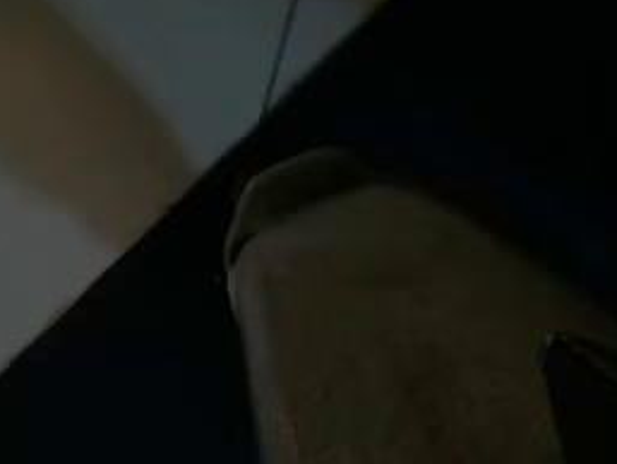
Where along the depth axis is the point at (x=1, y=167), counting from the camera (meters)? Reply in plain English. 0.613 m.
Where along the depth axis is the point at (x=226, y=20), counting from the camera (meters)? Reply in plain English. 0.629 m.
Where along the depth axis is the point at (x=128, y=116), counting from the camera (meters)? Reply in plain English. 0.619 m.
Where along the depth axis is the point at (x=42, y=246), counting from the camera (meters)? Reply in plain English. 0.622 m.
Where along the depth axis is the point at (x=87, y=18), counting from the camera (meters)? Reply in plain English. 0.613 m.
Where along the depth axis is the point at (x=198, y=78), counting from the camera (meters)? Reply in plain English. 0.627 m.
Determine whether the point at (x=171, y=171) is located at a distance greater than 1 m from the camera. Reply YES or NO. NO
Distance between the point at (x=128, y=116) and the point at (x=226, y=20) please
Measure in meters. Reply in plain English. Close to 0.090 m.
